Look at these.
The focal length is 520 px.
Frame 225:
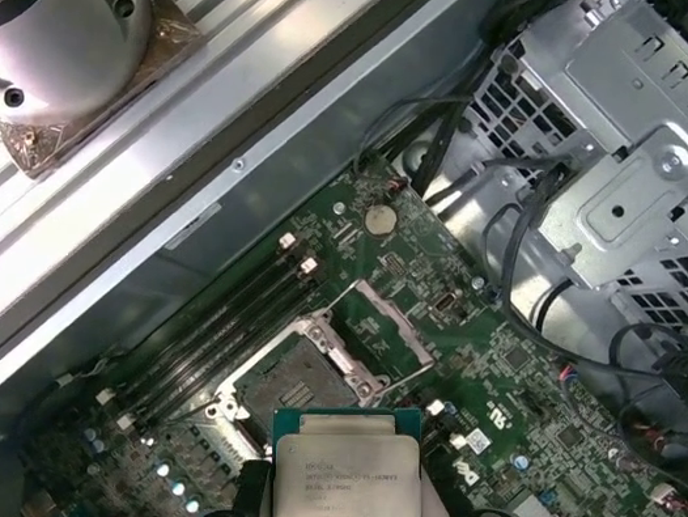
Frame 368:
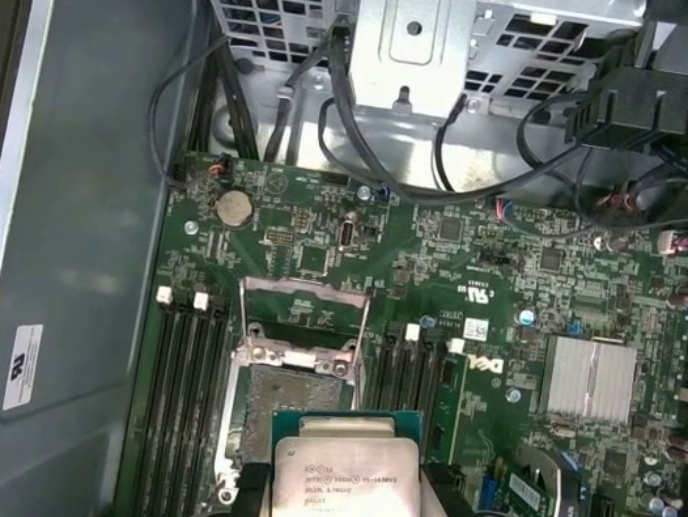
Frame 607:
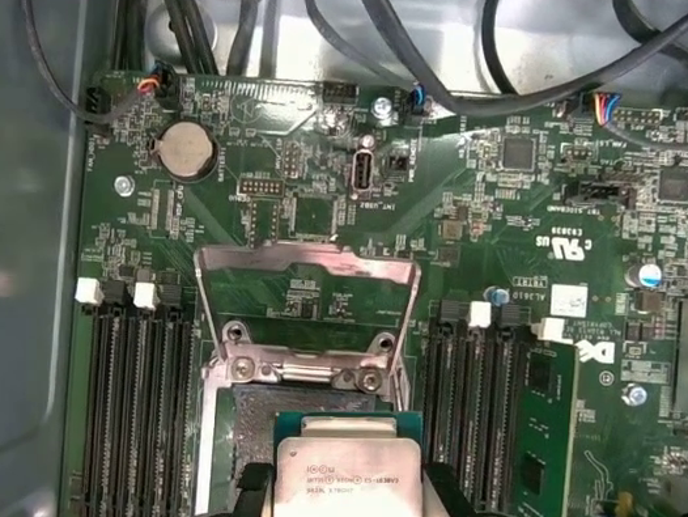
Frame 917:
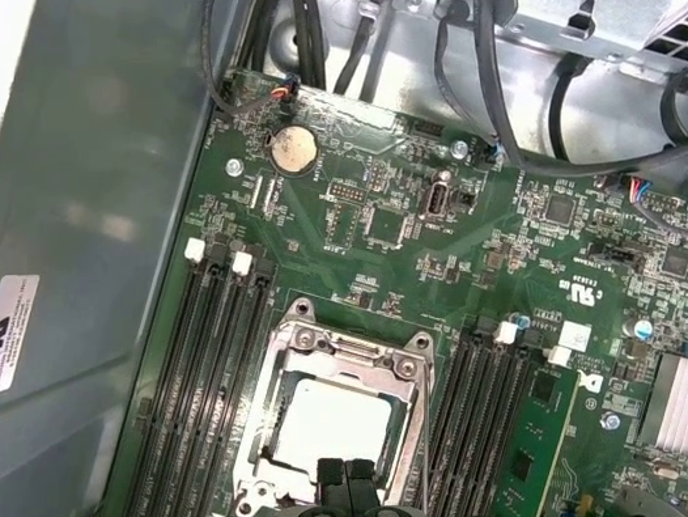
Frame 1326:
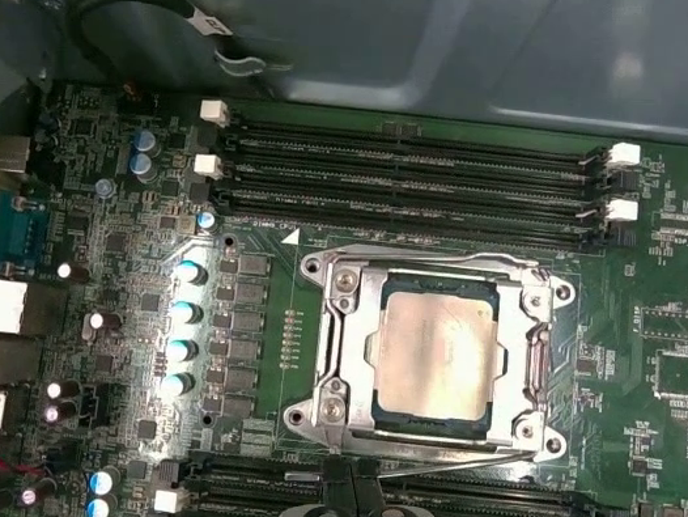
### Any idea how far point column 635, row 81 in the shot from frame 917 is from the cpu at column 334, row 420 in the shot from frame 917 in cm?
21.6

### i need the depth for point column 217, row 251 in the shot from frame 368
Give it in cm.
29.3

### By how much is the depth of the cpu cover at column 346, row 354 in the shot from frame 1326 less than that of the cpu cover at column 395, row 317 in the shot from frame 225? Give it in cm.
14.6

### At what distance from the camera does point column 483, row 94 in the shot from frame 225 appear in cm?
32.2

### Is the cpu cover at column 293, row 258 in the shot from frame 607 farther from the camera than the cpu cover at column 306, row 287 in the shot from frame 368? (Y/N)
N.

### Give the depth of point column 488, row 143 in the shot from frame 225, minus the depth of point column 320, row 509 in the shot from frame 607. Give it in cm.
20.9

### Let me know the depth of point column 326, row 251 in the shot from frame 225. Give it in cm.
33.5

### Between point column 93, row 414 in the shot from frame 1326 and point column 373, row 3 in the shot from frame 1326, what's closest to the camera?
point column 373, row 3 in the shot from frame 1326

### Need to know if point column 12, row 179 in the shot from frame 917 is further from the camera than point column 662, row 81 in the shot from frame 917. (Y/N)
N.

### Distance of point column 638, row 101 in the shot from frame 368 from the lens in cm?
22.8

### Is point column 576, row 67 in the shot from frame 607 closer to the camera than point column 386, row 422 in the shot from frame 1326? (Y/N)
N.

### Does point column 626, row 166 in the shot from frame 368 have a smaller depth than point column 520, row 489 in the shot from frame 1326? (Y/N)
N.

